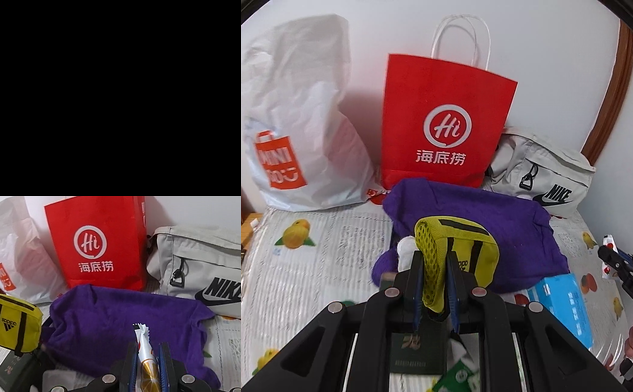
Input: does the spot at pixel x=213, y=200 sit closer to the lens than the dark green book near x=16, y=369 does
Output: no
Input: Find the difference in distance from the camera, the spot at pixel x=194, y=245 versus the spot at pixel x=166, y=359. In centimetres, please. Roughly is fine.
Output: ~21 cm
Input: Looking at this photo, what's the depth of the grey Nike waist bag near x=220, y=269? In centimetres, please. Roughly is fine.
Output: ~29 cm
